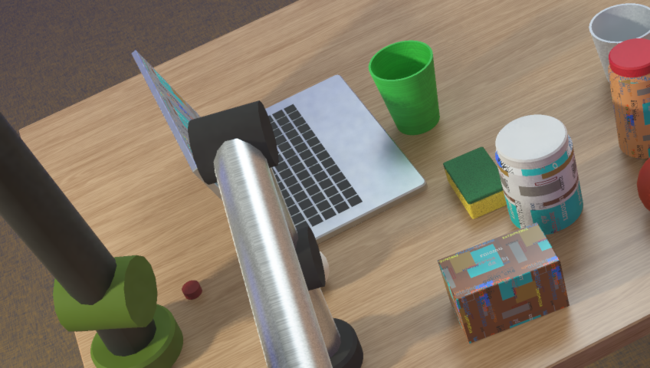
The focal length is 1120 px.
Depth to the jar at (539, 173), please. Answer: 4 ft
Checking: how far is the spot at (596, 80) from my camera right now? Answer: 5 ft
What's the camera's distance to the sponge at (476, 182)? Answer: 5 ft
